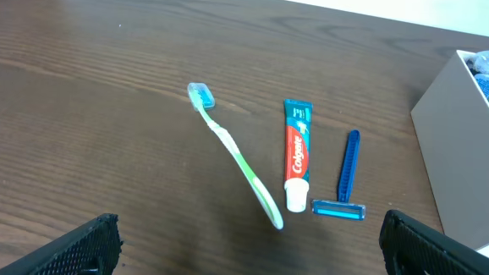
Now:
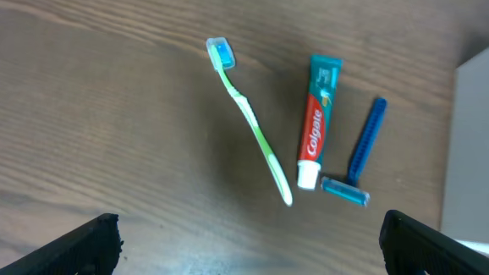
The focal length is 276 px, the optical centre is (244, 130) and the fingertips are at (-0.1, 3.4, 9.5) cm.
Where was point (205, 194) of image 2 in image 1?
[181, 224]
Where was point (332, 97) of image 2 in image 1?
[308, 128]
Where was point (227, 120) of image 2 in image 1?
[207, 151]
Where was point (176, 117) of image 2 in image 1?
[153, 148]
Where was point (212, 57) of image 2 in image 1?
[193, 97]
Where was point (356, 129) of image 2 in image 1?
[337, 158]
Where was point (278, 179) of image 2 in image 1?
[265, 201]
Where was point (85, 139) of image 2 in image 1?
[44, 169]
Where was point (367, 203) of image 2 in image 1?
[365, 216]
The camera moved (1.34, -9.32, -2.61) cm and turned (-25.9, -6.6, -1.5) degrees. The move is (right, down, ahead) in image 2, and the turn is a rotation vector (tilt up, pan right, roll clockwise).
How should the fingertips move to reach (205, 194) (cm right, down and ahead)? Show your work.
Same point in image 1: (181, 224)
Lens distortion: small
With the camera's turn undone = (181, 224) rotated by (25.9, 6.6, 1.5) degrees = (216, 94)
Parallax in y = 94 − 194 = -100 px
Pixels from centre = 94 − 130 = -36 px
Depth = (focal length × move down − pixels from centre × move ahead) / parallax = (276 × (-9.32) − (-36) × (-2.61)) / (-100) = (-2572.32 − 93.96) / (-100) = -2666.28 / (-100) = 26.7 cm
Right of the camera = (x − centre x) × depth / focal length = (205 − 244) × 26.7 / 276 = -3.8 cm
Down from the camera = (y − centre y) × depth / focal length = (194 − 130) × 26.7 / 276 = 6.2 cm
From the fingertips = (right, down, depth) − fingertips = (-3.8, 6.2, 26.7) − (-0.1, 3.4, 9.5) = (-3.7, 2.8, 17.2) cm
Between the fingers? no
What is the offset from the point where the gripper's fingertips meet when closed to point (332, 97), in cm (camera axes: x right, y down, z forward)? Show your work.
Same point in image 1: (308, 128)
Lens distortion: small
With the camera's turn undone = (308, 128) rotated by (25.9, 6.6, 1.5) degrees = (355, -7)
Parallax in y = -7 − 97 = -104 px
Pixels from centre = -7 − 130 = -137 px
Depth = (focal length × move down − pixels from centre × move ahead) / parallax = (276 × (-9.32) − (-137) × (-2.61)) / (-104) = (-2572.32 − 357.57) / (-104) = -2929.89 / (-104) = 28.2 cm
Right of the camera = (x − centre x) × depth / focal length = (332 − 244) × 28.2 / 276 = 9.0 cm
Down from the camera = (y − centre y) × depth / focal length = (97 − 130) × 28.2 / 276 = -3.4 cm
From the fingertips = (right, down, depth) − fingertips = (9.0, -3.4, 28.2) − (-0.1, 3.4, 9.5) = (9.1, -6.8, 18.7) cm
Between the fingers? no
